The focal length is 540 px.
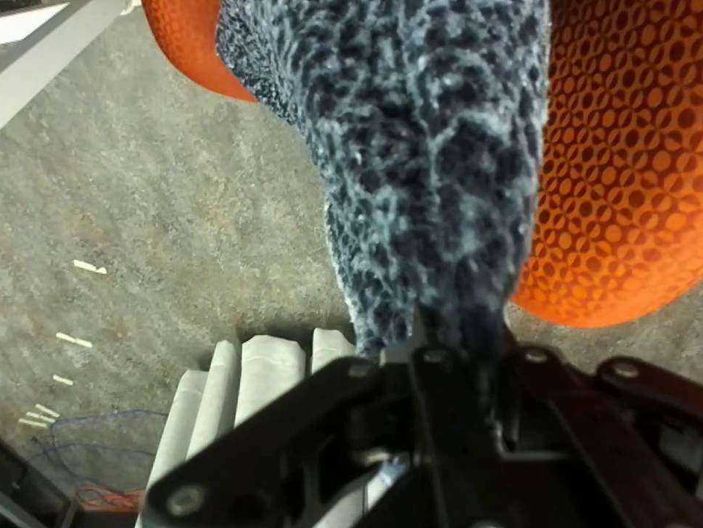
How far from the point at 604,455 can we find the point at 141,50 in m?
1.423

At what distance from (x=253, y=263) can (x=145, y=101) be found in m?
0.585

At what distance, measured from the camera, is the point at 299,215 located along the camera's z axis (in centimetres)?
159.5

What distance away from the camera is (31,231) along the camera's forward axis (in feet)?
5.473

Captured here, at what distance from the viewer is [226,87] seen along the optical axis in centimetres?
80.0

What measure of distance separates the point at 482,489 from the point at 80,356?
227.6cm

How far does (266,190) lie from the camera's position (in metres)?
1.540

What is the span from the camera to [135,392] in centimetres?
220.5

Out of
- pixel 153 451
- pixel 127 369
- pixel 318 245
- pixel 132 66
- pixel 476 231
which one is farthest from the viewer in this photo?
pixel 153 451

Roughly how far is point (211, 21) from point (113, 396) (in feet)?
6.300

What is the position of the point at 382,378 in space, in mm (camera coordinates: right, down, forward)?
(7, 26, 124)

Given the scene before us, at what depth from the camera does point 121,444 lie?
247.7cm

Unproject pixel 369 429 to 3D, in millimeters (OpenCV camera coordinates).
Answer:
(4, 37, 119)

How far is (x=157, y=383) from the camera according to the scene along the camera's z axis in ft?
7.097

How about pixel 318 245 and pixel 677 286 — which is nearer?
pixel 677 286

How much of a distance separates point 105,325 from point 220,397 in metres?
0.553

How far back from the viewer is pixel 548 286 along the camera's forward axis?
443 millimetres

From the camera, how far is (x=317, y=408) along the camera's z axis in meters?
0.106

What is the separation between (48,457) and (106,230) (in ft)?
5.129

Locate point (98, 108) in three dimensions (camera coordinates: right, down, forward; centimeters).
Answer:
(-65.5, -40.1, 139.1)

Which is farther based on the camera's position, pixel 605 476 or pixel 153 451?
pixel 153 451

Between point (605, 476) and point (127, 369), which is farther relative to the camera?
point (127, 369)

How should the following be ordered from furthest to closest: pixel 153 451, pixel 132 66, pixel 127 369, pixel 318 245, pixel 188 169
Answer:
pixel 153 451 → pixel 127 369 → pixel 318 245 → pixel 188 169 → pixel 132 66
